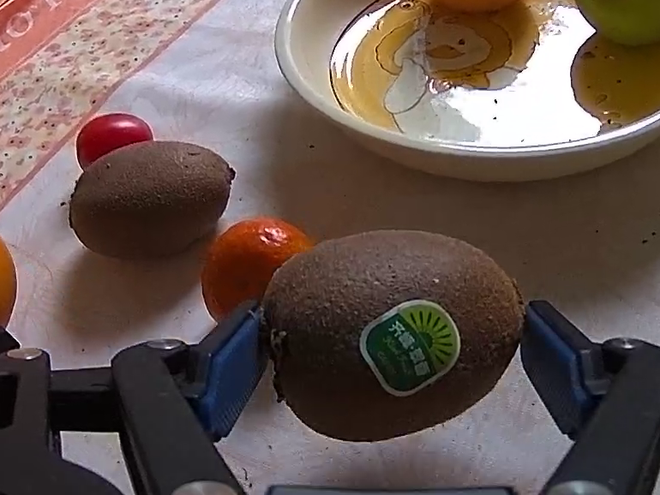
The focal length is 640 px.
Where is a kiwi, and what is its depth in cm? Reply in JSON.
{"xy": [394, 334], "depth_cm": 11.8}
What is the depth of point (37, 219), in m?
0.261
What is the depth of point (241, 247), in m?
0.191
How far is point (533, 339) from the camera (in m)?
0.120
